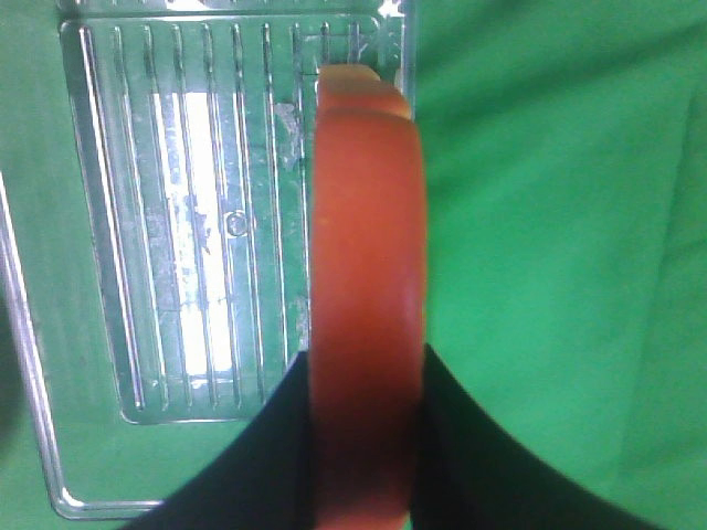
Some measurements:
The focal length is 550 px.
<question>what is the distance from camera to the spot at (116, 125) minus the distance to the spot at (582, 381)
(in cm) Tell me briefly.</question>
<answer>Close to -4 cm.</answer>
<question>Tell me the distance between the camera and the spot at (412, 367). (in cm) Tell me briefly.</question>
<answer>Somewhere near 9 cm.</answer>
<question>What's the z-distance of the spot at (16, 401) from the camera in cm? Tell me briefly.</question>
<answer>Maybe 25 cm.</answer>
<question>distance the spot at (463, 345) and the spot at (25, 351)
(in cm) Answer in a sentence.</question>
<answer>It comes to 19 cm.</answer>
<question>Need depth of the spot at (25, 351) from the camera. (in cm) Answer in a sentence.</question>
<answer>It's 25 cm away.</answer>
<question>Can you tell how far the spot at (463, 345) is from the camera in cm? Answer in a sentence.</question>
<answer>The camera is 25 cm from the spot at (463, 345).</answer>
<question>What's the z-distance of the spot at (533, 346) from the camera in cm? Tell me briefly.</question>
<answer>Roughly 25 cm from the viewpoint.</answer>
